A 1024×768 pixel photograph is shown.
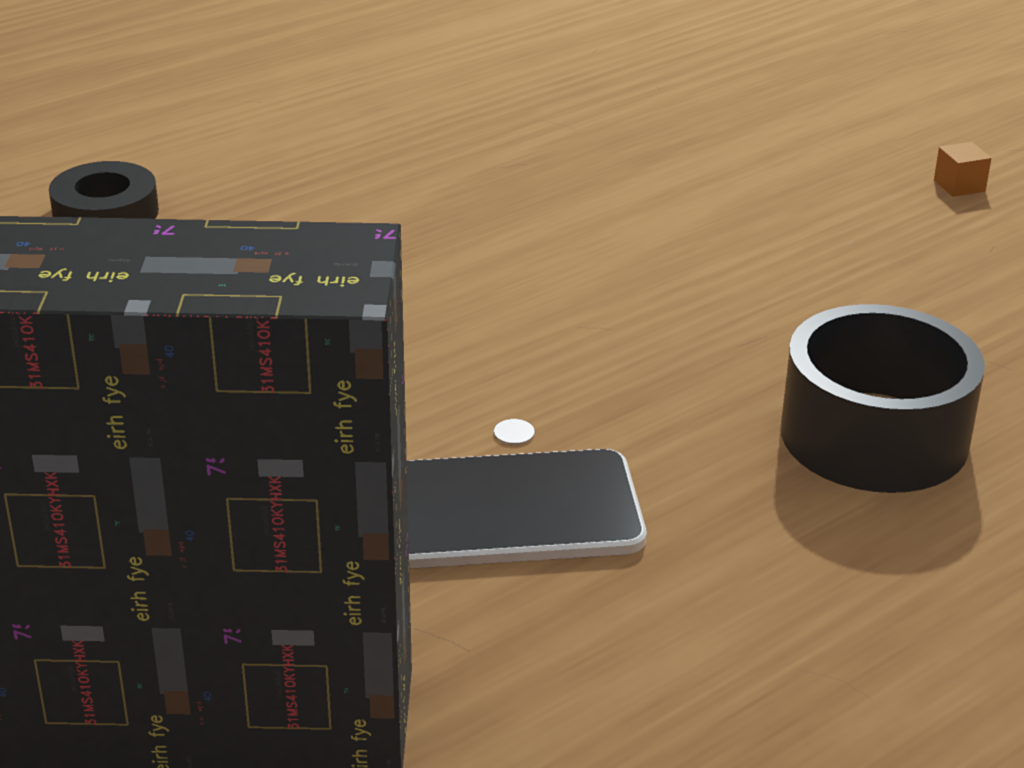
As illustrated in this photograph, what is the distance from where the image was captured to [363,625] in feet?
2.128

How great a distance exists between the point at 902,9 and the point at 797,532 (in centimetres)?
64.5

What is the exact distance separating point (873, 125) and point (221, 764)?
67.8 centimetres

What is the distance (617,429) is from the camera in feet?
2.924

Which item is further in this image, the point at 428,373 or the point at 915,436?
the point at 428,373

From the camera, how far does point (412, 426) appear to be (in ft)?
2.924

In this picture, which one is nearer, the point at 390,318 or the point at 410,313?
the point at 390,318

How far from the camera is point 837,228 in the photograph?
1.064m

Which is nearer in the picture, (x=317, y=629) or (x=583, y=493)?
(x=317, y=629)

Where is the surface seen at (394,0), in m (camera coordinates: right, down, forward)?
(-0.088, -0.286, 1.347)

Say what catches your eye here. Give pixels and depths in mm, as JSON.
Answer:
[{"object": "cube", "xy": [962, 169], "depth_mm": 1090}]

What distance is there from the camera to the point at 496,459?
0.855 metres

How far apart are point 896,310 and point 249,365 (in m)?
0.415

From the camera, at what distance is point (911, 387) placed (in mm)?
910

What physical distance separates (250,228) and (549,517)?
0.821ft

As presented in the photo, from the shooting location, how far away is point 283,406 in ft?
1.955

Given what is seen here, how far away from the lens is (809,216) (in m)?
1.076

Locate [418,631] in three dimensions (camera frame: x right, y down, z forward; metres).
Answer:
(-0.040, 0.105, 0.766)
